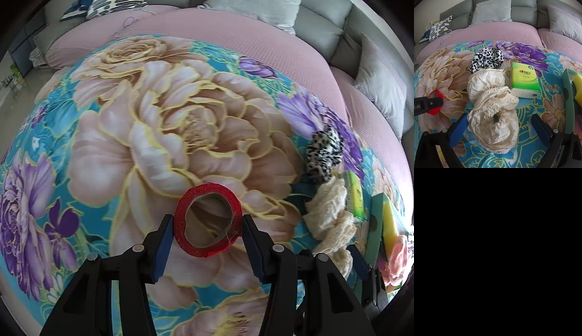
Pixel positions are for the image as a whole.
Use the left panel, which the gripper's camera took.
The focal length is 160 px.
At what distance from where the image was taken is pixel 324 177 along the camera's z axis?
120mm

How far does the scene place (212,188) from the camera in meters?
0.118

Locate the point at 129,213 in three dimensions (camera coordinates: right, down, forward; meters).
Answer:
(-0.067, 0.030, 0.124)

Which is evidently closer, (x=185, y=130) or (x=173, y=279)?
(x=173, y=279)

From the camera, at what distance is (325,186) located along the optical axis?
11.8 centimetres

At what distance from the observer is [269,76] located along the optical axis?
8.02 inches

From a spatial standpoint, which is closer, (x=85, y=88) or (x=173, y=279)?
(x=173, y=279)

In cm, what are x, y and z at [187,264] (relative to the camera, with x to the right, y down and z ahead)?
(-1.5, 7.3, 11.8)

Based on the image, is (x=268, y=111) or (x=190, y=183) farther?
(x=268, y=111)

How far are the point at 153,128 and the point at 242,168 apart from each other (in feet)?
0.312

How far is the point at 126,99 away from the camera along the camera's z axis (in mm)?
151

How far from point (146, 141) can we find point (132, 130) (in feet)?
0.065

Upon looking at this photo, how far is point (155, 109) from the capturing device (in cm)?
15.3

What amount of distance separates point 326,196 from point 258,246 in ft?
0.307

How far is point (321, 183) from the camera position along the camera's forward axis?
0.124 meters

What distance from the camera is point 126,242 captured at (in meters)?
0.116

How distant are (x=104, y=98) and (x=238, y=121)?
165mm
